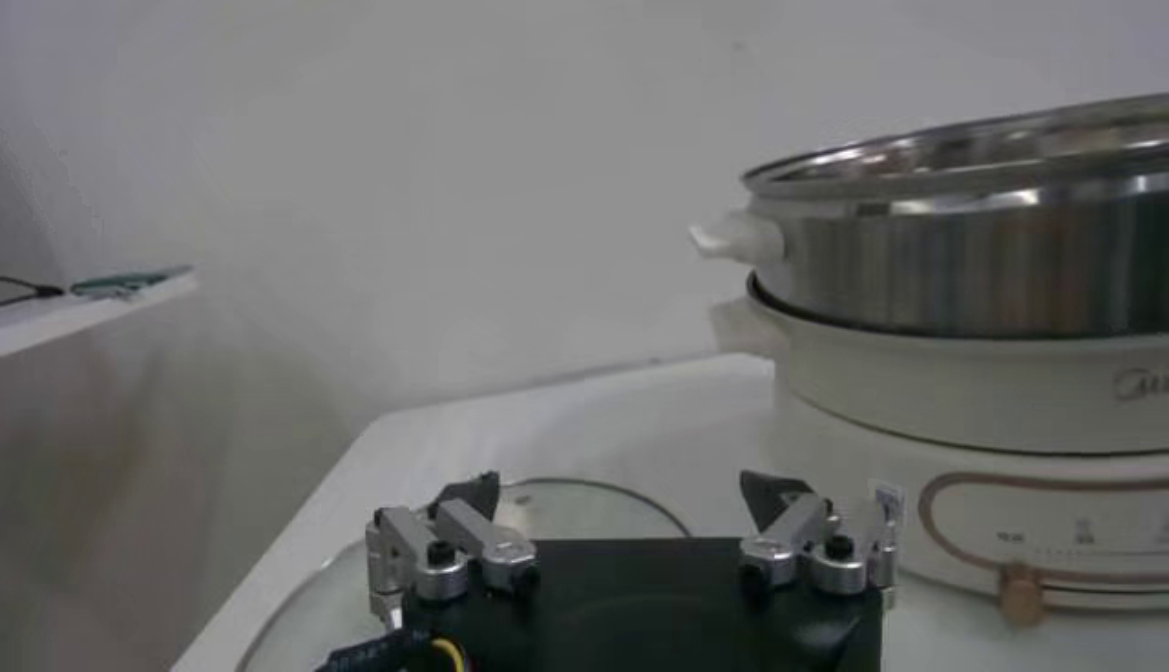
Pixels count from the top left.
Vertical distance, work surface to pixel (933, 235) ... 19.7 cm.
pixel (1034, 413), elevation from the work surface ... 11.6 cm.
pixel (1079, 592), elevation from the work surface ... 2.4 cm.
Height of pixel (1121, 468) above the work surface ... 9.1 cm.
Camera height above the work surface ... 25.9 cm.
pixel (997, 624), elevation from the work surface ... 0.0 cm.
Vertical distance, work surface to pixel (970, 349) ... 14.7 cm.
